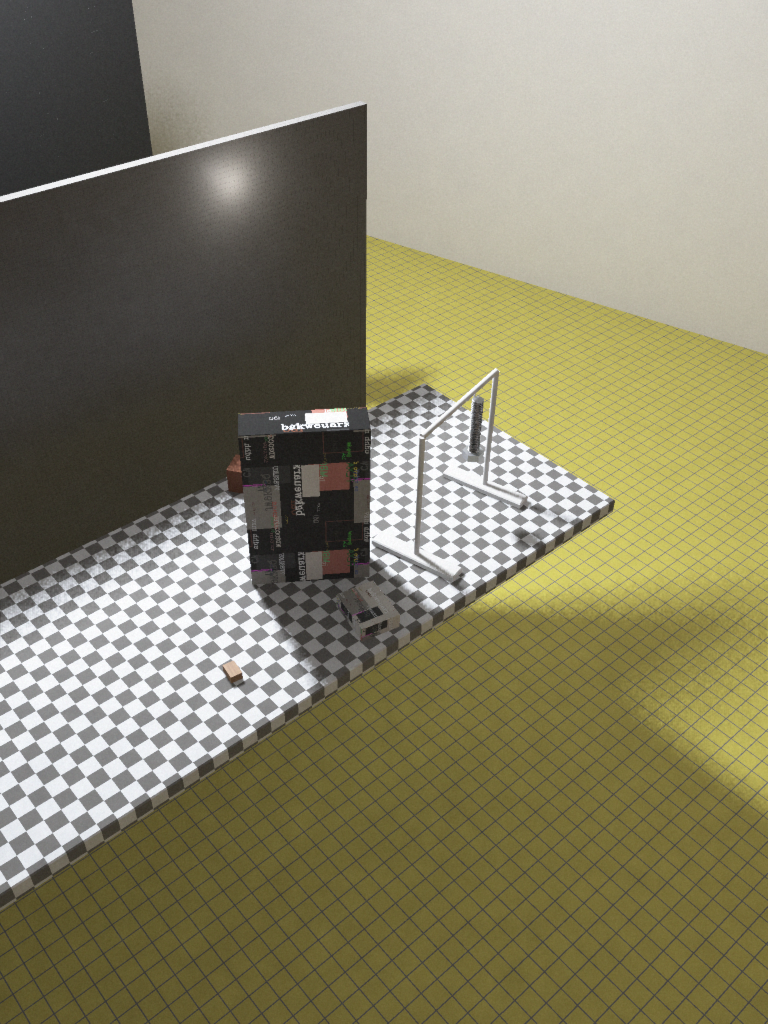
The bolt seen at (475,432) and the box seen at (367,610) sit about 0.35 metres from each other.
Seen from the camera, the block seen at (232,671) lies at a depth of 1.44 metres.
The estimated depth of the bolt seen at (475,432) from the camera is 1.63 metres.
The box seen at (367,610) is at a depth of 1.52 metres.
In camera coordinates, point (665,624) has a depth of 2.71 metres.
In the comparison between point (357,597) and point (176,61), the closer to the camera is point (357,597).
In this image, the depth of point (349,526) is roughly 1.54 metres.
The 3D distance between point (357,597) and the block seen at (232,671) comes to 0.23 metres.
